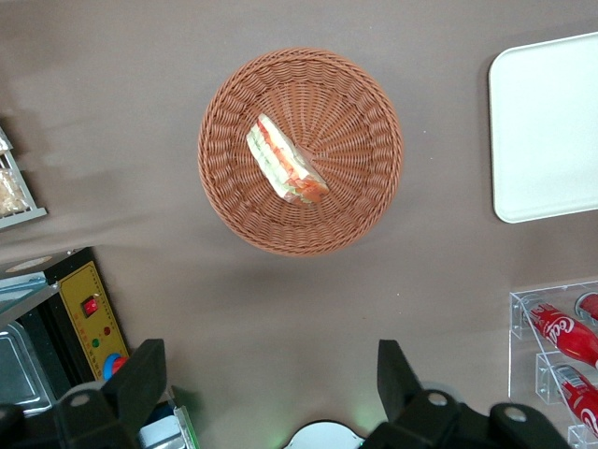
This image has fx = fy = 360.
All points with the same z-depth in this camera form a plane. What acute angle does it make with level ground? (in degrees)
14 degrees

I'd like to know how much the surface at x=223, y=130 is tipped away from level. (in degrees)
53 degrees

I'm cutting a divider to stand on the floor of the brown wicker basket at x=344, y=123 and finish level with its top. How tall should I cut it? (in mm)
51 mm

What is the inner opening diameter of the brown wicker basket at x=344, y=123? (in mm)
275 mm

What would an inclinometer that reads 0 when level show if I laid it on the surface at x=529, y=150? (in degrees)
0 degrees

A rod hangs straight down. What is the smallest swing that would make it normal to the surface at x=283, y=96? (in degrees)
8 degrees

